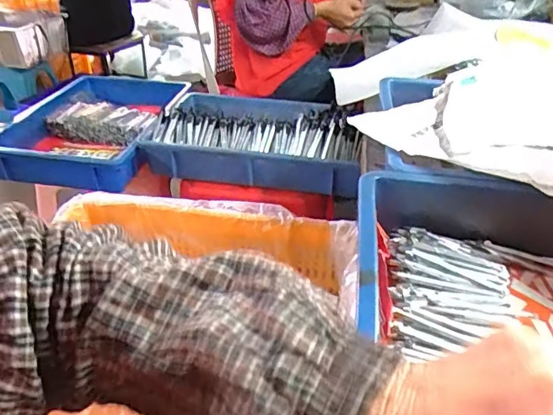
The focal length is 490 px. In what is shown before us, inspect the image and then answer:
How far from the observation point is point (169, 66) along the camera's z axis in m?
2.650

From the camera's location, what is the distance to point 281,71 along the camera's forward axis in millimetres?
1289

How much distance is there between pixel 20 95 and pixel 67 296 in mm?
2098

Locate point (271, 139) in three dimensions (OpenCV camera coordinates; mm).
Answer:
(-10, -128, 915)

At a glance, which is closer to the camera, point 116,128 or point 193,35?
point 116,128

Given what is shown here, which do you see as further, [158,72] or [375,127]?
[158,72]

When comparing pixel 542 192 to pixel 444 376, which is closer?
pixel 444 376

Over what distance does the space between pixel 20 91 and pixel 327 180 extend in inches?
66.85

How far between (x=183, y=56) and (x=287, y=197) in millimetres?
2028

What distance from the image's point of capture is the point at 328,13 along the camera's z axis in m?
1.212

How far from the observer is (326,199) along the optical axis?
90.3 centimetres

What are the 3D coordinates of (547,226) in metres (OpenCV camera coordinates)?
(0.252, 0.018, 0.452)

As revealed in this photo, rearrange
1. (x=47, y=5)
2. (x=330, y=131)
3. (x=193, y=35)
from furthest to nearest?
(x=193, y=35) → (x=47, y=5) → (x=330, y=131)

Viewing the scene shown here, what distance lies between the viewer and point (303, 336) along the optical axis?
20.5 cm

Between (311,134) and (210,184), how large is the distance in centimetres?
21.1

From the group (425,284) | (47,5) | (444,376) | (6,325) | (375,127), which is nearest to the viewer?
(444,376)

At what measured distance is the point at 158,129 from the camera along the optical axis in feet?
3.016

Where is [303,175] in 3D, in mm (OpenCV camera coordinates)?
(49, -58, 873)

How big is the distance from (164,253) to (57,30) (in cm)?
235.4

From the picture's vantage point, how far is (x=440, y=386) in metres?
0.187

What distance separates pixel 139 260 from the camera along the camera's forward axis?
25.8 centimetres

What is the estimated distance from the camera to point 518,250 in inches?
18.25

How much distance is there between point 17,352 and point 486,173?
38.7 centimetres
